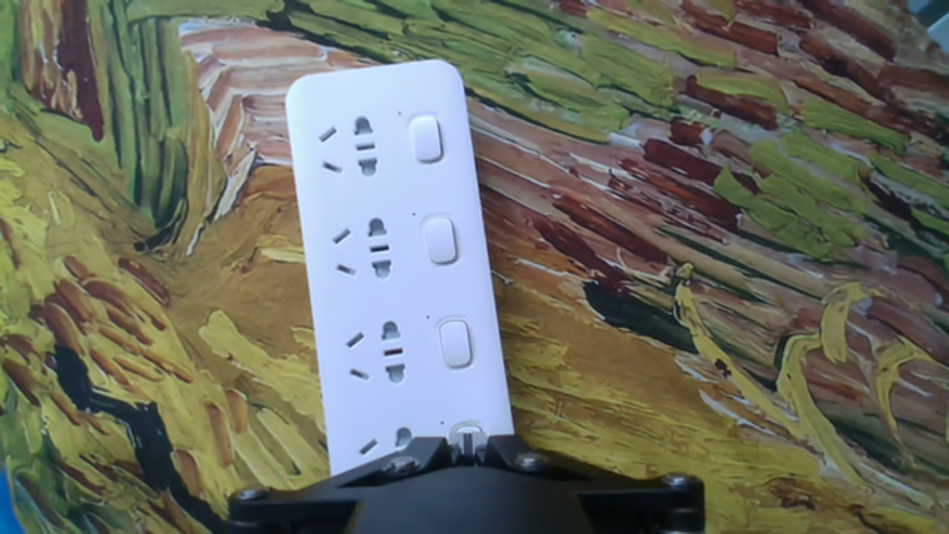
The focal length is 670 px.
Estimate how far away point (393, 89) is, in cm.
26.9
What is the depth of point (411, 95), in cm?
27.0
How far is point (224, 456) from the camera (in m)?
0.282
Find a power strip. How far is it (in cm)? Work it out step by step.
Position in the image: (412, 383)
Edge pixels: (308, 276), (487, 252)
Span in the image = √((487 - 308)² + (276 - 252)²) = 181 px
Actual span ≈ 7.1 cm
Depth = focal length × actual span / span in the image = 670 × 7.1 / 181 = 26.3 cm
